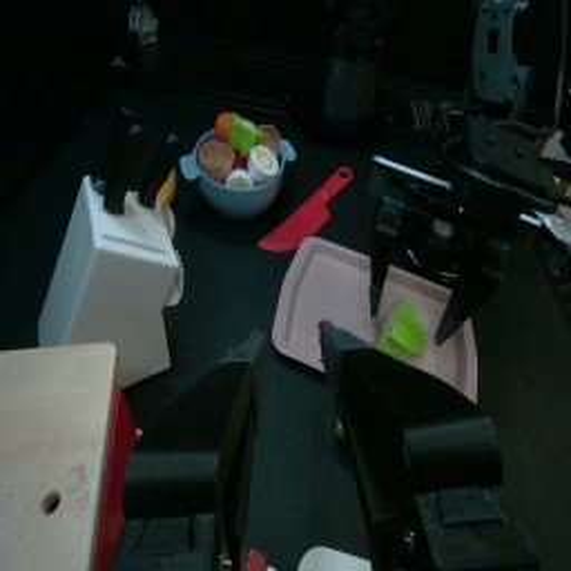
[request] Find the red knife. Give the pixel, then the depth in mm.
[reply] <308, 208>, 462 mm
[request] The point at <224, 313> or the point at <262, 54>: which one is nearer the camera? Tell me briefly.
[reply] It's the point at <224, 313>.
